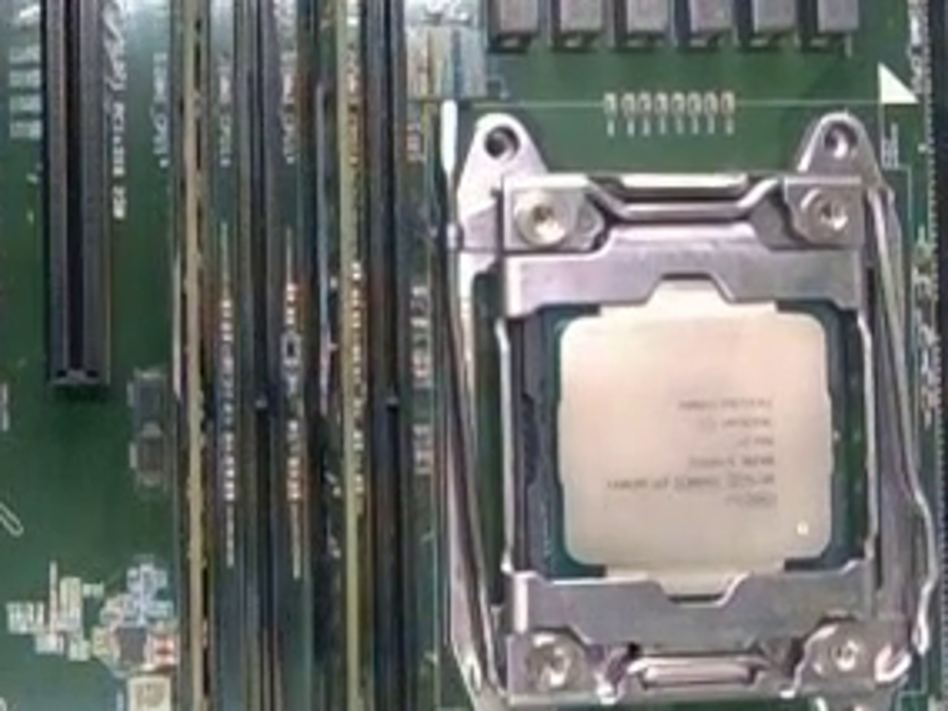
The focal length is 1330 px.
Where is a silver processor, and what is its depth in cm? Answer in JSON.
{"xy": [699, 438], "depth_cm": 20.6}
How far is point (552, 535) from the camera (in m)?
0.21
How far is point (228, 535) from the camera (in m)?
0.21
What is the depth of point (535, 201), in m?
0.21
